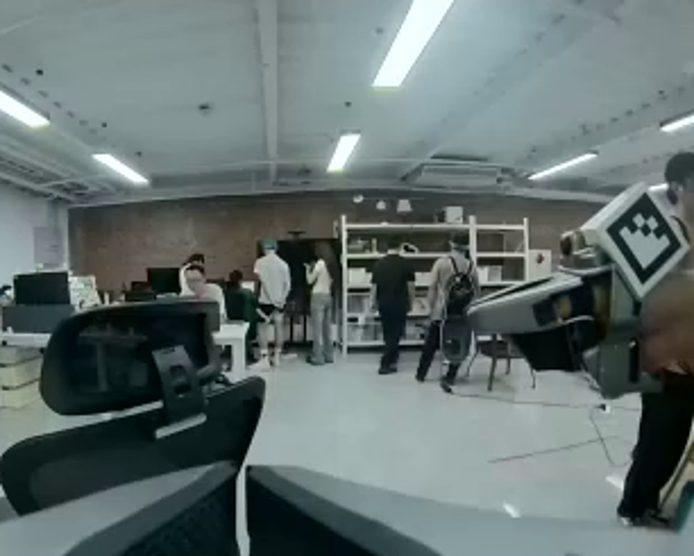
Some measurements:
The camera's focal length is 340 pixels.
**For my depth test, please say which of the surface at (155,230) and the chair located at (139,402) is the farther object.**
The surface at (155,230) is the farther one.

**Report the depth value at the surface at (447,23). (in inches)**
Roughly 90 inches.

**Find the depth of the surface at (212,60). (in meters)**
The depth is 2.40 meters.

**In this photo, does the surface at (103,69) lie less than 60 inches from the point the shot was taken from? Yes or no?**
no

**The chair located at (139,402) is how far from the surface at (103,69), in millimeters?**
It comes to 2995 millimeters.

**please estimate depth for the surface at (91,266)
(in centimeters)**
About 450 centimeters.

